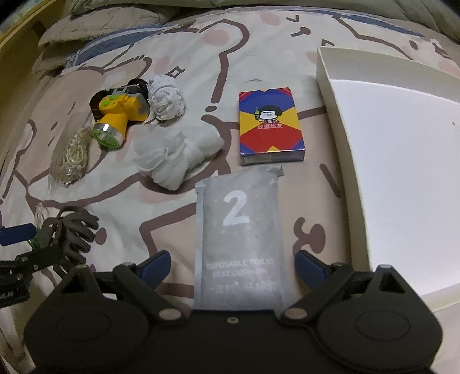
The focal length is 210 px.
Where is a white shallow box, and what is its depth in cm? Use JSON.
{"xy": [393, 110], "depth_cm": 19.2}
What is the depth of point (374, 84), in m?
0.211
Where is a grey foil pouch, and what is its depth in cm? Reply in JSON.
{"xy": [240, 266], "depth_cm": 14.3}
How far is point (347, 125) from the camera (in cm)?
19.9
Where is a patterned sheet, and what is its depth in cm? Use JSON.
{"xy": [218, 55], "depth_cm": 27.5}
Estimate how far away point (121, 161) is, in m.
0.241
